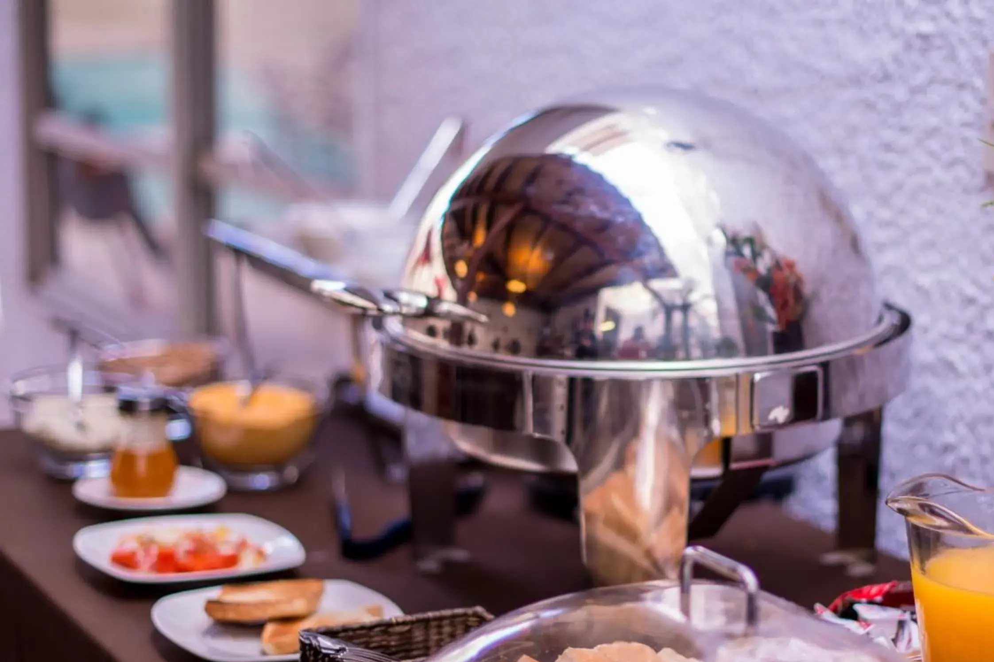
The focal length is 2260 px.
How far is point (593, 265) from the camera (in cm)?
169.6
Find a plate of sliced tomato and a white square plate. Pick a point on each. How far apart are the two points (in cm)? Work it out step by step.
Plate of sliced tomato: pixel (189, 549), depth ~ 193.0 cm
White square plate: pixel (243, 636), depth ~ 175.7 cm
Difference across the image ~ 9.9 cm
Depth difference = 193.0 - 175.7 = 17.3 cm
Straight-line distance = sqrt(difference across the image**2 + depth difference**2) = sqrt(9.9**2 + 17.3**2) = 19.9 cm
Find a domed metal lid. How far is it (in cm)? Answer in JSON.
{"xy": [643, 242], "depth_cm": 170.2}
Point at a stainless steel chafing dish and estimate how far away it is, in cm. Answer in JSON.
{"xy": [638, 319], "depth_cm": 169.1}
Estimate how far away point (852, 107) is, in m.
2.04
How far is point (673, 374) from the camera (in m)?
1.68
